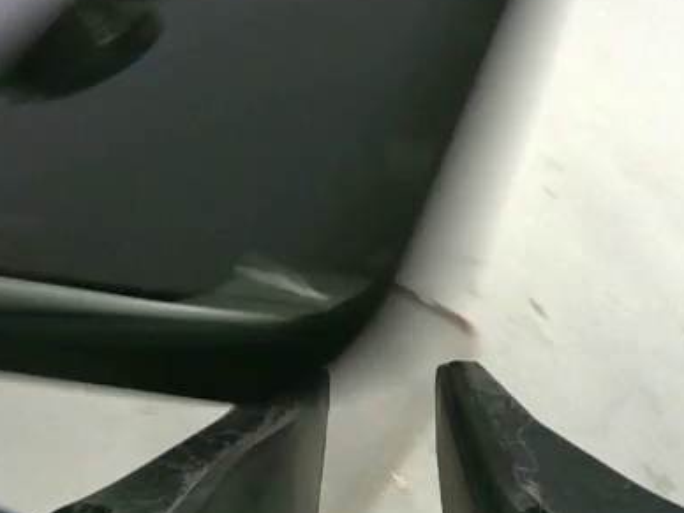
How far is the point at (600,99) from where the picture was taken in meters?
0.572 meters
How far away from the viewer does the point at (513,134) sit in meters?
0.558 meters
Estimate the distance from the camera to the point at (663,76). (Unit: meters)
0.580 meters
